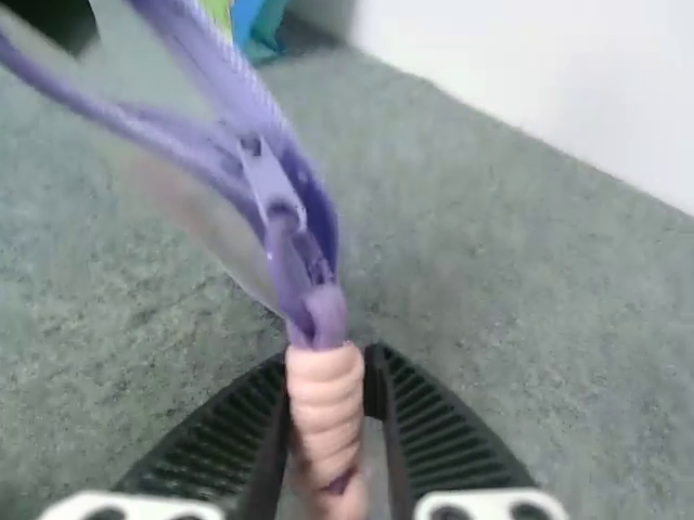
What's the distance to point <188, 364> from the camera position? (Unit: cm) ~25.9 cm.
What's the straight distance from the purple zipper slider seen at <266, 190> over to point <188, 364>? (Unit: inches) ~7.4 in.
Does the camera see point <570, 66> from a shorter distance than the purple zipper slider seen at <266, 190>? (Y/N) N.
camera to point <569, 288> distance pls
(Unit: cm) ~32.9 cm.
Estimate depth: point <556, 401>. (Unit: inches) ~10.7 in.
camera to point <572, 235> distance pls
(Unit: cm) ~36.6 cm.
